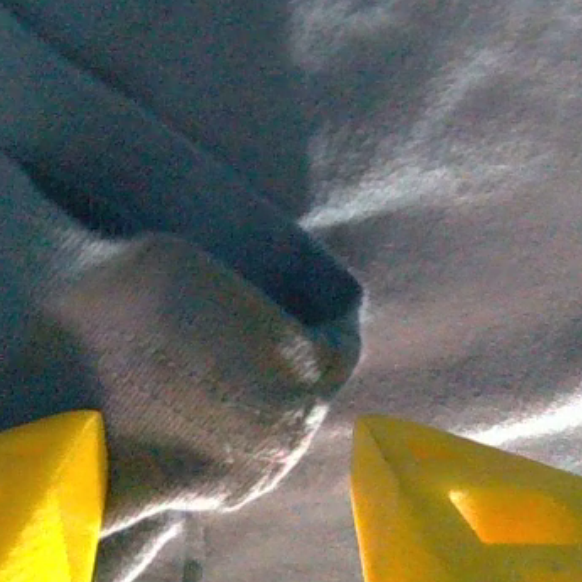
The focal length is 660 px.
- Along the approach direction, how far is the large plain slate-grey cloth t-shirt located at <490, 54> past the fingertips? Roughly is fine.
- It's 3 cm.
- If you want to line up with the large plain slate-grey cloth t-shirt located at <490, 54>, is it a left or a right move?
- Right, that's it.
